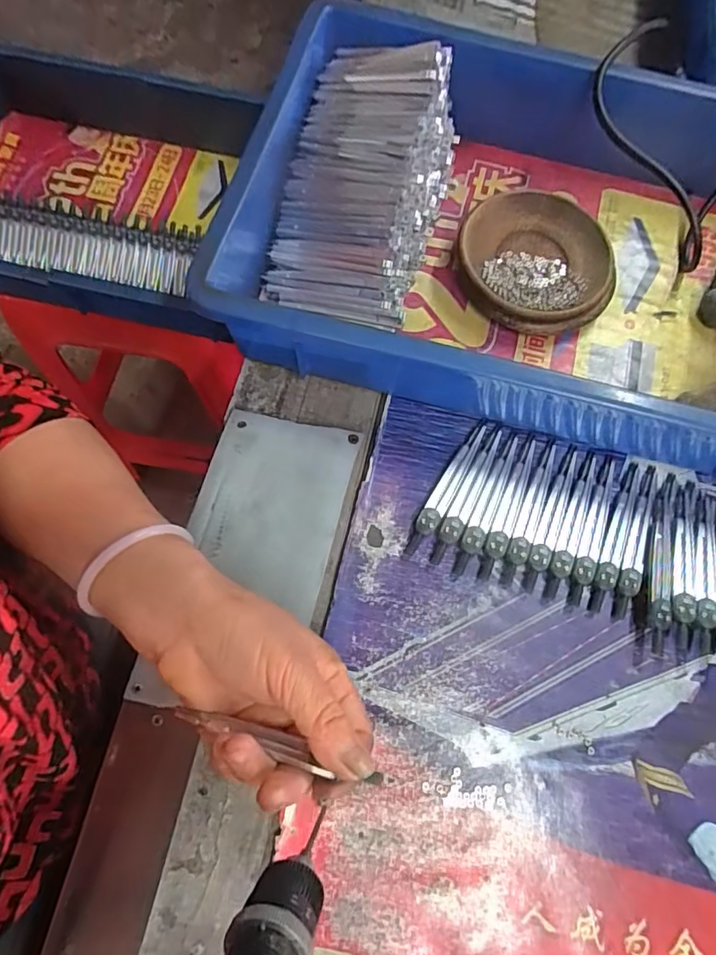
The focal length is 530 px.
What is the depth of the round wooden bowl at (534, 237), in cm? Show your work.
Edge pixels: (455, 262), (614, 262)
Physical span: about 12.3 cm
Span in the image = 614 - 455 = 159 px
Distance from the camera = focal length * physical span / span in the image = 530 * 12.3 / 159 = 41.0 cm
